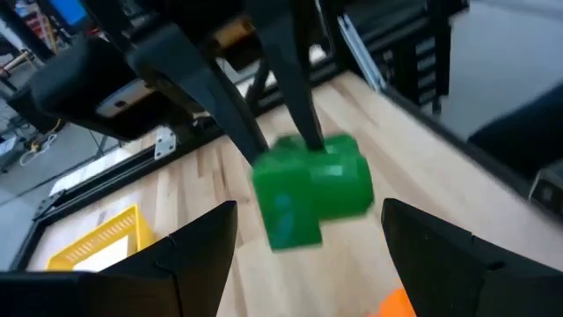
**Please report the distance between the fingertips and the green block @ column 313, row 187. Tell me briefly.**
The green block @ column 313, row 187 lies roughly 1.9 centimeters from the fingertips.

